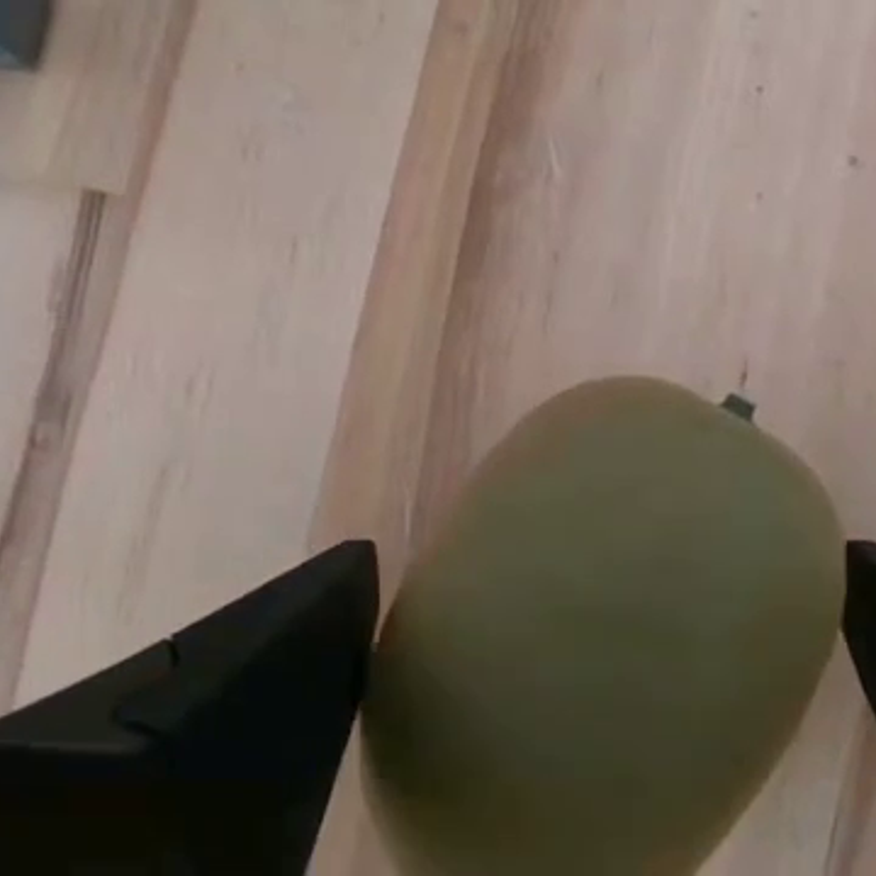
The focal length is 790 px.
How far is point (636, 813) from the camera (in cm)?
9.0
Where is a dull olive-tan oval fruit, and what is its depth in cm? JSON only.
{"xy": [614, 621], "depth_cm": 8.9}
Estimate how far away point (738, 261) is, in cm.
12.2
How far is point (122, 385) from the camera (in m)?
0.13
